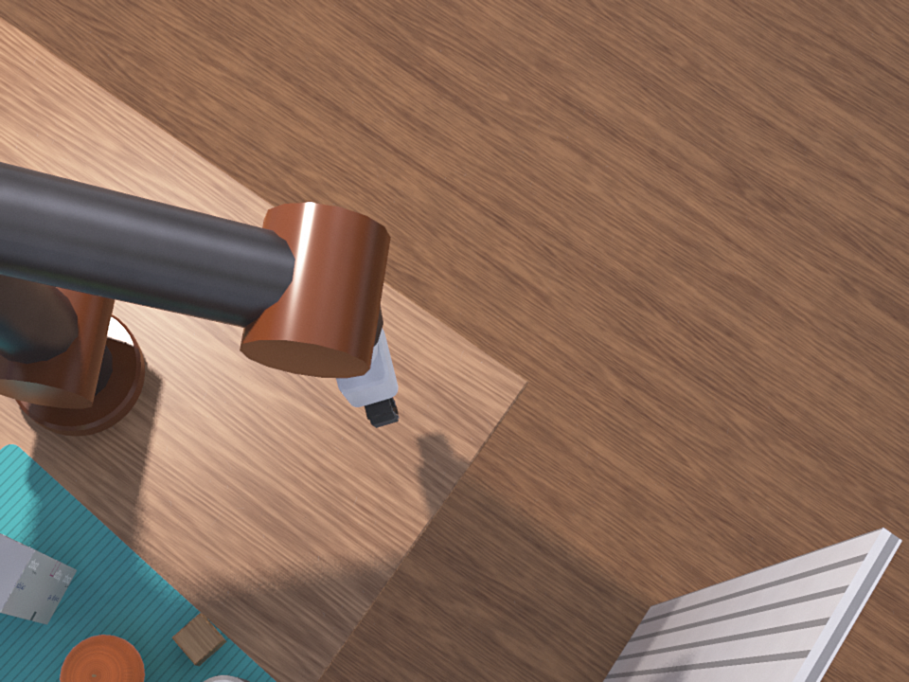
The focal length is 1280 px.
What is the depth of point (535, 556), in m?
2.086
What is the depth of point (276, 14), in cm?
232.0
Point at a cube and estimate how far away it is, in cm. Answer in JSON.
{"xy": [199, 639], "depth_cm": 127.8}
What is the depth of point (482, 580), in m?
2.070
